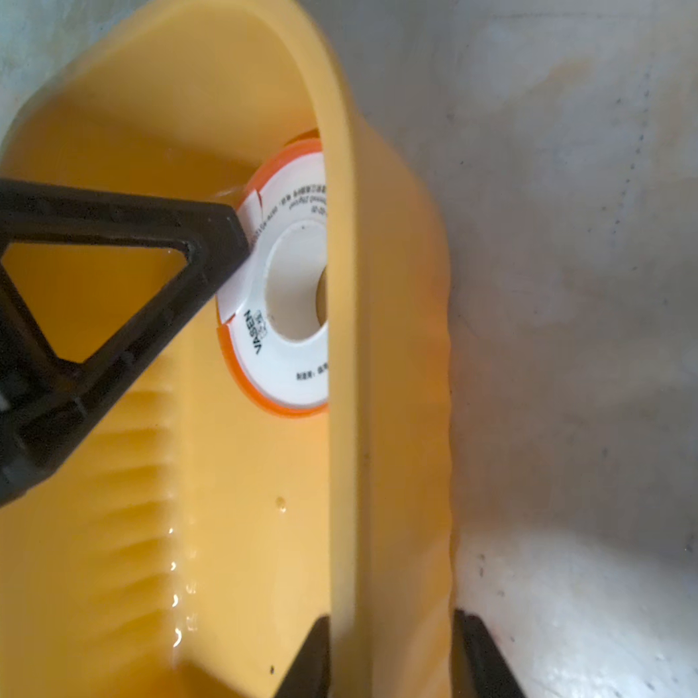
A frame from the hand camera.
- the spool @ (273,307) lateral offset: left 3.3 cm
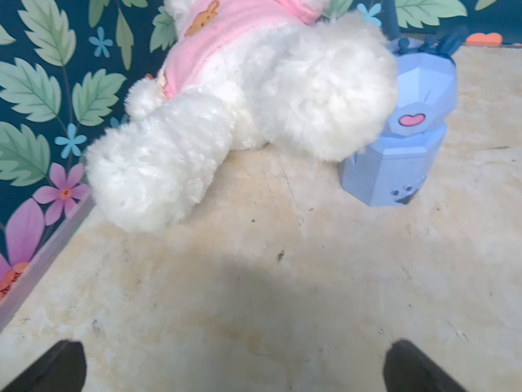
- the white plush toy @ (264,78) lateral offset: right 1.3 cm
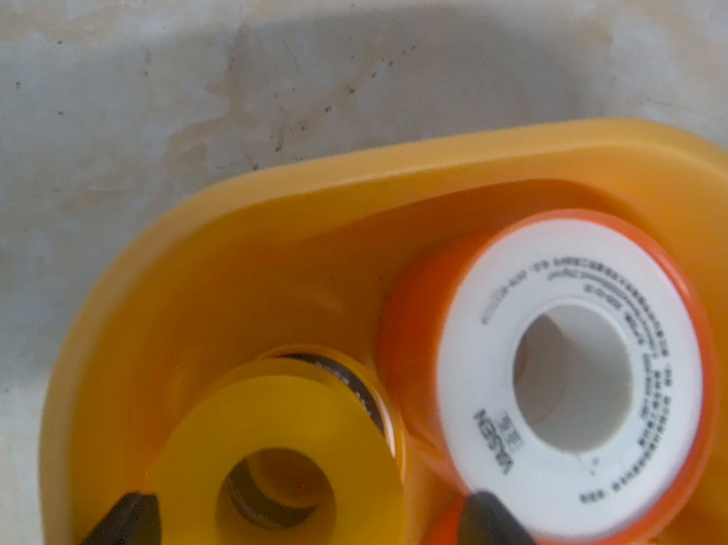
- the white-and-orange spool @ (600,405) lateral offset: right 6.8 cm
